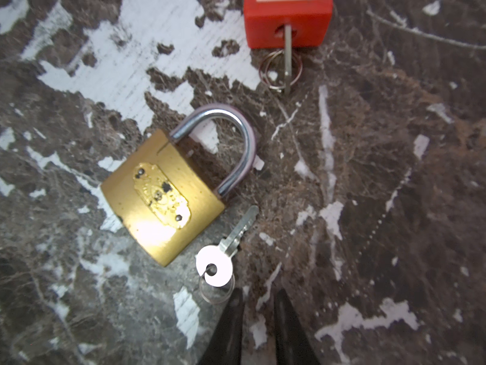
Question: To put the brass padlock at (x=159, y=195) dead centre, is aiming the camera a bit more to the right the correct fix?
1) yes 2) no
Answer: 2) no

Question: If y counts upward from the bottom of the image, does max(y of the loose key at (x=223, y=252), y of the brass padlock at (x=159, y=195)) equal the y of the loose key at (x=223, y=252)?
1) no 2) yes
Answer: 1) no

